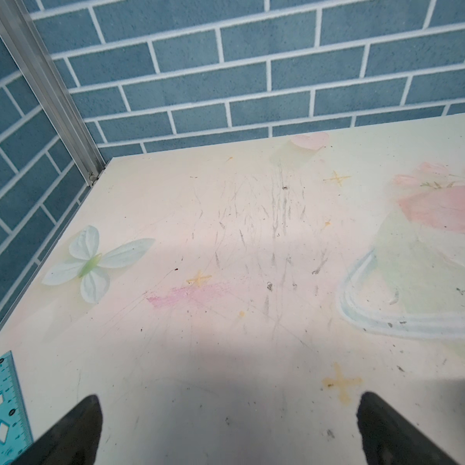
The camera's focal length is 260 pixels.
Tell me how the hand must move, in its own frame, to be at the blue ruler at column 1, row 407. (Unit: millimetres) A rough figure will do. -> 169 mm to the left, then 97 mm down, then 59 mm forward
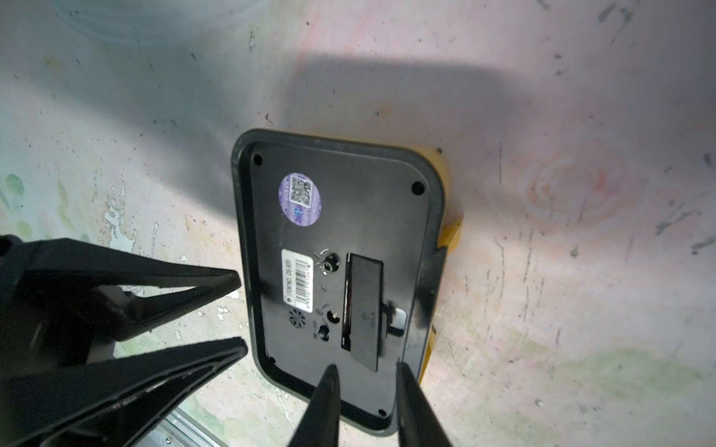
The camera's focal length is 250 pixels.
Tell me how the hand must move, in its own frame, to be at the black cover at column 362, row 306. (Unit: millimetres) A rough figure will do. -> 0 mm to the left, then 1 mm up, then 34 mm forward
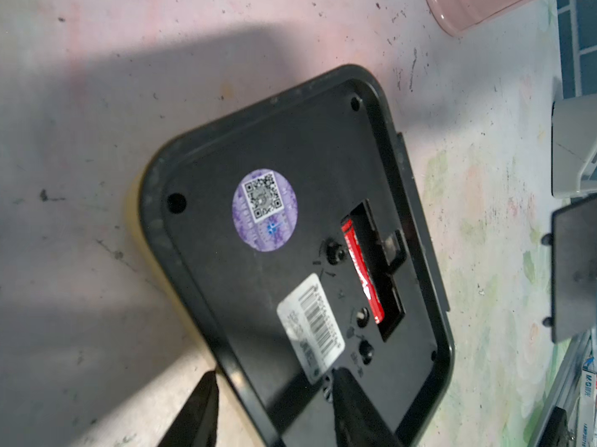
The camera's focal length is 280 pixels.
Tell me how the hand must move, in its own frame, to be at the clock at column 275, row 130. (Unit: millimetres) A rough figure will do. -> 1 mm to the left, then 68 mm up, then 31 mm forward
